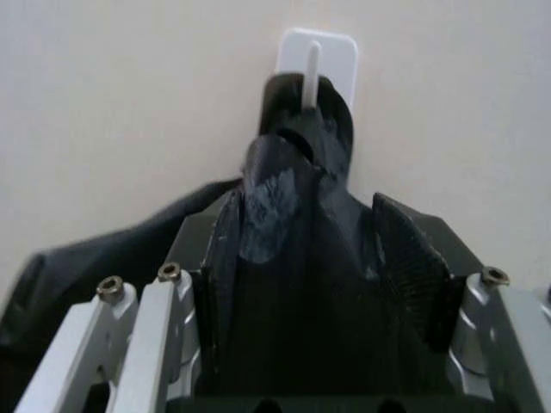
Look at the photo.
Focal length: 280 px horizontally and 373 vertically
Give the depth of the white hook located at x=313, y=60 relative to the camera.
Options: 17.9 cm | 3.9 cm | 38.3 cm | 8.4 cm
17.9 cm
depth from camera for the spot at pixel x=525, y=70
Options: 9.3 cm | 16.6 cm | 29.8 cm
16.6 cm
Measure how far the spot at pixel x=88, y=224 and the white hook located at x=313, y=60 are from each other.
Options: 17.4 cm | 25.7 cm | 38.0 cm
17.4 cm
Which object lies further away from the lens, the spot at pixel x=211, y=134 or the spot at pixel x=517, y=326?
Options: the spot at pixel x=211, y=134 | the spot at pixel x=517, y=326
the spot at pixel x=211, y=134
